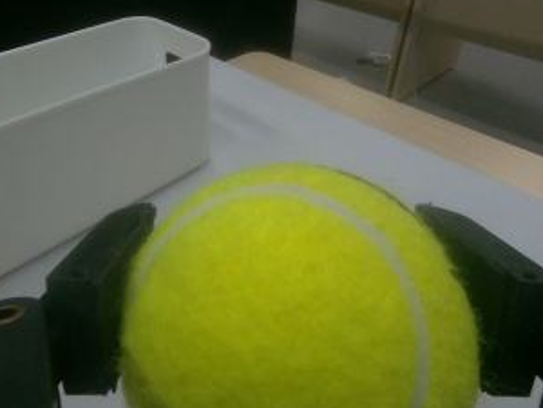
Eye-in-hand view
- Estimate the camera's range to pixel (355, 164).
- about 32.8cm
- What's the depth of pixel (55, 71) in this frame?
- about 27.5cm
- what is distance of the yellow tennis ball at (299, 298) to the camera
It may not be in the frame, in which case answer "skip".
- about 5.3cm
